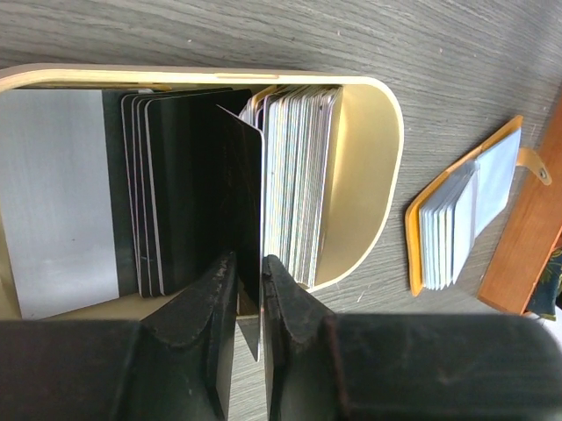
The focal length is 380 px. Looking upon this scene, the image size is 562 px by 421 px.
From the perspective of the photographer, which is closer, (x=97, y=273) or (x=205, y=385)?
(x=205, y=385)

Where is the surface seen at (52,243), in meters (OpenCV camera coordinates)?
(-0.083, 0.012, 0.131)

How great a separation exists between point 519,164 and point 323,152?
31.6 centimetres

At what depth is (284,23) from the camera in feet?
0.577

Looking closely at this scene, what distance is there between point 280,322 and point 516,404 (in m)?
0.051

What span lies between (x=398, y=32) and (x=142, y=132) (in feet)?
0.544

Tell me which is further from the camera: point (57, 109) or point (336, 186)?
point (336, 186)

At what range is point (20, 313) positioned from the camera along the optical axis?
0.134m

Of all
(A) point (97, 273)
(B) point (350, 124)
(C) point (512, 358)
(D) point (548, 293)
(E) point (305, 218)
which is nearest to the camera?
(C) point (512, 358)

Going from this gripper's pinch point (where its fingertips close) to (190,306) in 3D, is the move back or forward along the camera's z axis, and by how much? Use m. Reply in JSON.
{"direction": "back", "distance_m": 0.062}

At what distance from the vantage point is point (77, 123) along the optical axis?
0.403 feet

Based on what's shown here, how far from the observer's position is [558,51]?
364 mm

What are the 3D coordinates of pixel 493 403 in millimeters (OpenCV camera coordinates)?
(16, 15, 30)

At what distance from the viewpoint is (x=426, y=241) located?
0.313 meters

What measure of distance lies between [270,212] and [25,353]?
0.132 meters

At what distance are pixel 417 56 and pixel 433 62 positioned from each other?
18 mm

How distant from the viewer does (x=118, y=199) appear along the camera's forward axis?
0.141 meters

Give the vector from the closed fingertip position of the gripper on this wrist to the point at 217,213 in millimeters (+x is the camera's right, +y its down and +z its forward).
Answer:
(-15, -17, 18)

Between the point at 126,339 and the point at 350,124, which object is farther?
the point at 350,124

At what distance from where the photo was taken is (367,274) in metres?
0.303

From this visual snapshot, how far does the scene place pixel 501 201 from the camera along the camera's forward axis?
0.387 metres

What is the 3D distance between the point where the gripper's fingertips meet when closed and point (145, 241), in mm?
44

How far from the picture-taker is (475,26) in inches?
10.65

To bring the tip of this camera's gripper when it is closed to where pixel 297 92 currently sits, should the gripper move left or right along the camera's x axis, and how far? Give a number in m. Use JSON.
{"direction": "right", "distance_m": 0.020}

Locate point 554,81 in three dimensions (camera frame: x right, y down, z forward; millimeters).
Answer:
(262, -125, 383)

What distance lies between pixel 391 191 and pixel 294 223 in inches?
2.39

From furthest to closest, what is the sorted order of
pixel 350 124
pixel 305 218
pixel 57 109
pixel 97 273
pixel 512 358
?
pixel 350 124 > pixel 305 218 > pixel 97 273 > pixel 57 109 > pixel 512 358
